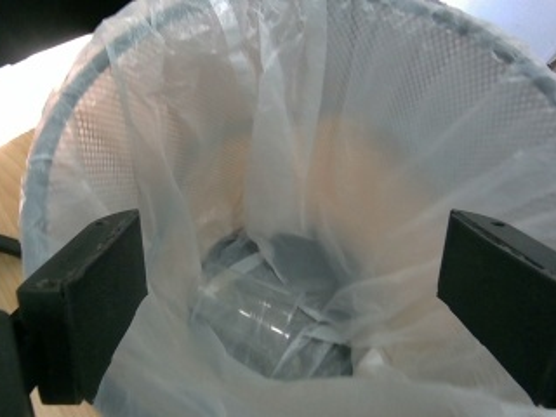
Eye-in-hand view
### The spot at pixel [30, 169] or the plastic liner seen at [299, 174], farther from camera?
The plastic liner seen at [299, 174] is further.

### Tell me how far into the scene the spot at pixel [322, 193] sits, measured from the camera.
The camera is 33.0 cm from the spot at pixel [322, 193].

### Of the spot at pixel [469, 160] and the spot at pixel [193, 271], which is a longer way from the camera?
The spot at pixel [193, 271], by depth.

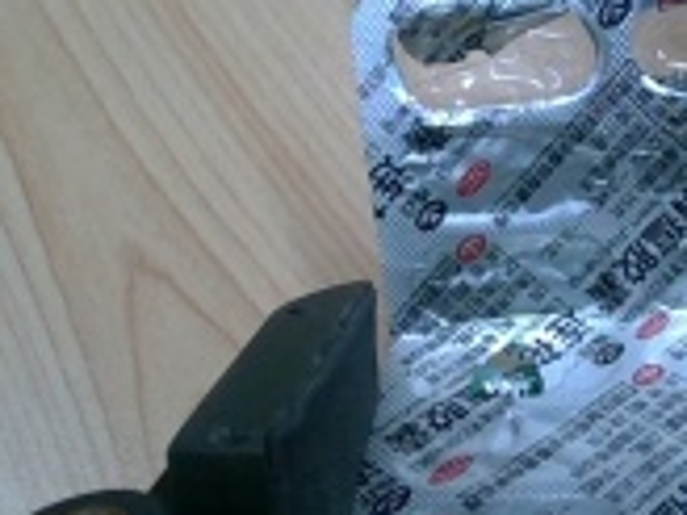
### The spot at pixel [182, 31] or the silver foil blister pack seen at [617, 215], farther from camera?
The spot at pixel [182, 31] is further.

### Tell me how far into the scene the spot at pixel [18, 140] sits, measured from the camera.
The camera is 18.3 cm from the spot at pixel [18, 140].

### Of the spot at pixel [178, 148] and the spot at pixel [663, 424], which is a longer way from the camera?
The spot at pixel [178, 148], by depth.

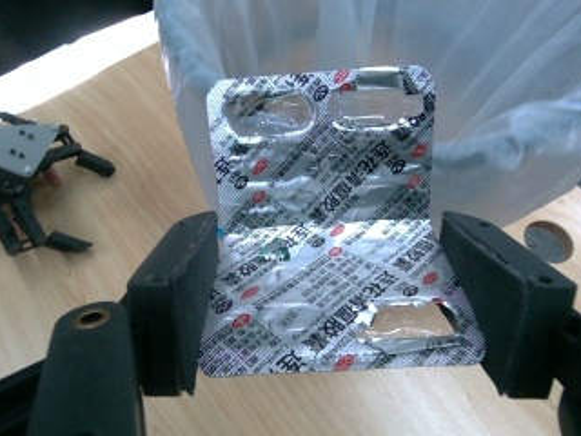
### The spot at pixel [84, 226] or the silver pill blister pack seen at [327, 226], farther from camera?
The spot at pixel [84, 226] is further.

### Tell me how far into the scene the spot at pixel [442, 349] sits, measured from the camera.
The camera is 8.1 cm from the spot at pixel [442, 349].

### Of the spot at pixel [64, 278] and the spot at pixel [347, 386], which is a longer way from the camera?
The spot at pixel [64, 278], by depth.

